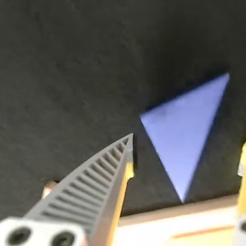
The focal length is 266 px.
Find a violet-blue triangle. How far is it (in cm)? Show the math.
Position in the image: (183, 125)
Edge pixels: (142, 114), (207, 137)
Apparent size = √((207 − 142)² + (137 − 114)²) = 69 px
Physical size ≈ 3.5 cm
Depth = focal length × physical size / apparent size = 266 × 3.5 / 69 = 13.5 cm
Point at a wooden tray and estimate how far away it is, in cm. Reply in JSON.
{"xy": [197, 217], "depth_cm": 14.2}
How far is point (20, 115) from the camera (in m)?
0.149
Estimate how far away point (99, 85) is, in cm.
13.4
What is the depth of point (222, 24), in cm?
11.3
